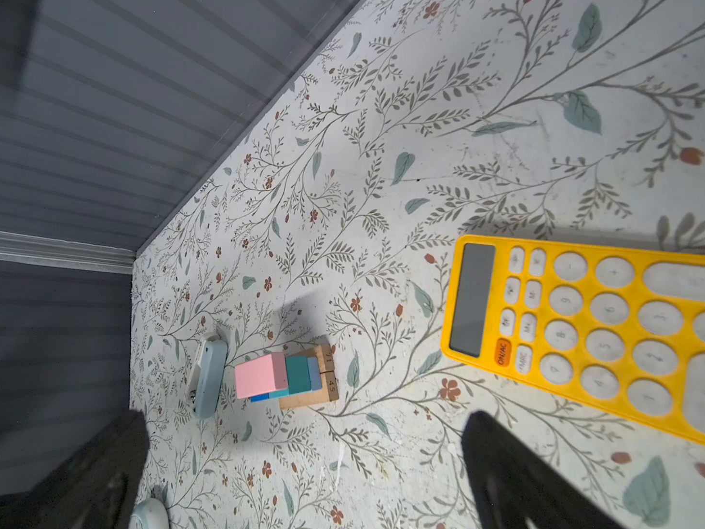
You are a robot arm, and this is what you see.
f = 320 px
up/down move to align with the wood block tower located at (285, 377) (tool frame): down by 14 cm
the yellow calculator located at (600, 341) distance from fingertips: 19 cm
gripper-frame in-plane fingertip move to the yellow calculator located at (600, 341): right by 17 cm, down by 4 cm
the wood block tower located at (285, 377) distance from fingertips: 20 cm
